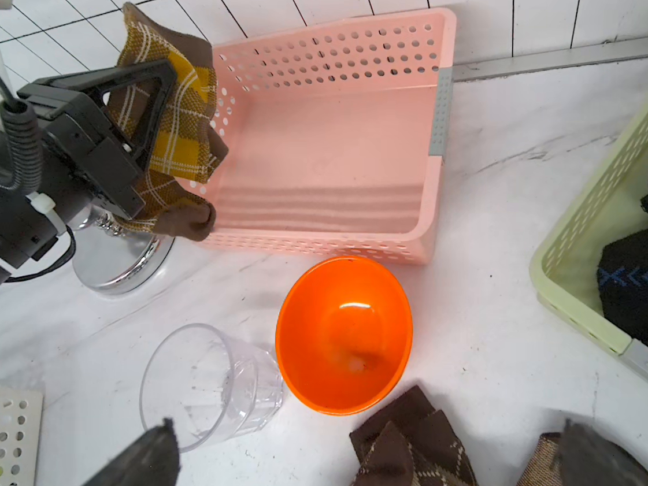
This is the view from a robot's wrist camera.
<question>To push the green basket @ (607, 181) off the nearer of the photo's left and right edges, which side of it do I poke, right or left?</question>
<answer>left</answer>
<question>Mirror this picture across its vertical midline: is the green basket @ (607, 181) now left or right of centre?</question>
<answer>left</answer>
